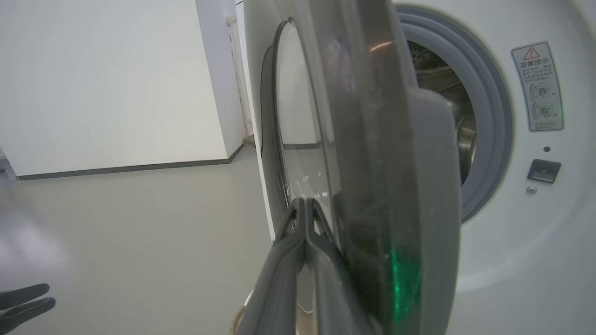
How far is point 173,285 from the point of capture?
627 mm

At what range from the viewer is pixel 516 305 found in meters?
0.231

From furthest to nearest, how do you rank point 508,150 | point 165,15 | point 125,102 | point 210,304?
point 125,102 → point 165,15 → point 210,304 → point 508,150

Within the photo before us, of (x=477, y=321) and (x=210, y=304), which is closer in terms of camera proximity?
(x=477, y=321)

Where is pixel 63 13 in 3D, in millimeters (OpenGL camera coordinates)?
(-1380, 900, -1228)

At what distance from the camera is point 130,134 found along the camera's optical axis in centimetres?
153.3

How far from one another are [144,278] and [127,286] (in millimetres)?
46

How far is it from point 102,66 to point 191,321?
1.635 m

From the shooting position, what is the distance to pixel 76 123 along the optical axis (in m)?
1.503

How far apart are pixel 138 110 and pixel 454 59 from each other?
5.828 feet

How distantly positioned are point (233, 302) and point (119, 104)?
1.555 m

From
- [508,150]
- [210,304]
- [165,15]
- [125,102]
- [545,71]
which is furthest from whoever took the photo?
[125,102]

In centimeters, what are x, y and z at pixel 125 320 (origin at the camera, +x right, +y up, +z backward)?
(-42.5, -37.8, -53.3)

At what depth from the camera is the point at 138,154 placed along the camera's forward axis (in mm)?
1587

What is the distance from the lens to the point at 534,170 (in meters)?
0.200

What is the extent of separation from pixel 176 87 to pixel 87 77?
1.937ft

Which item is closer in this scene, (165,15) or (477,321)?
(477,321)

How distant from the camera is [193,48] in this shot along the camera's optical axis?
1334 millimetres

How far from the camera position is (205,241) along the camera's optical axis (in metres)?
0.796

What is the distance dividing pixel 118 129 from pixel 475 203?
1937mm

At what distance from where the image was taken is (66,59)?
1.335m

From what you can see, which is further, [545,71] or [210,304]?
[210,304]

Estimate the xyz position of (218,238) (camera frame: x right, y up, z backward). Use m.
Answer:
(-0.283, -0.258, -0.807)
